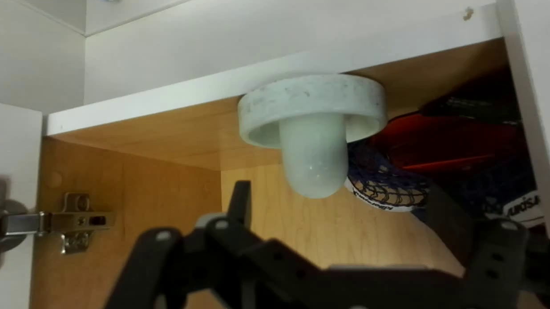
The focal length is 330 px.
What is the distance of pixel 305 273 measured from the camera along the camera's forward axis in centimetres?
8.5

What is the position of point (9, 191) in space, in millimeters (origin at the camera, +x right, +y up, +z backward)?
(-191, -27, -235)

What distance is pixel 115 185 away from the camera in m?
0.328

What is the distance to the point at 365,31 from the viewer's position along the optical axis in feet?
1.637

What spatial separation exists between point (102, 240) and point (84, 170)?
6.8 centimetres

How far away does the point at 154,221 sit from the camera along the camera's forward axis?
0.374 metres

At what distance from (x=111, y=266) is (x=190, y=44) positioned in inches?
17.25

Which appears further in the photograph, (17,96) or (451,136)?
(17,96)

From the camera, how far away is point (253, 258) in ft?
0.294

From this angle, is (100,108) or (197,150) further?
(197,150)

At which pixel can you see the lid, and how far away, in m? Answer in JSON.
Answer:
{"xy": [309, 96], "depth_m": 0.182}

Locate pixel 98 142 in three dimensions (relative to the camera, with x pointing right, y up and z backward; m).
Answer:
(-0.160, 0.011, -0.298)

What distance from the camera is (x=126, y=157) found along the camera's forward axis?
1.137 feet

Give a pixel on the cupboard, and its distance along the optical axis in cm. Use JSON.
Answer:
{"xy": [135, 108], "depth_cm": 23.6}

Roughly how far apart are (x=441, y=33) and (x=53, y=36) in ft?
2.453

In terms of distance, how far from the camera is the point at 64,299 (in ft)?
0.875

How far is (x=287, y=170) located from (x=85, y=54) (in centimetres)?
70.6

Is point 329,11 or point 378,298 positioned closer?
point 378,298

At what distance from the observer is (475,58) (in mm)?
178
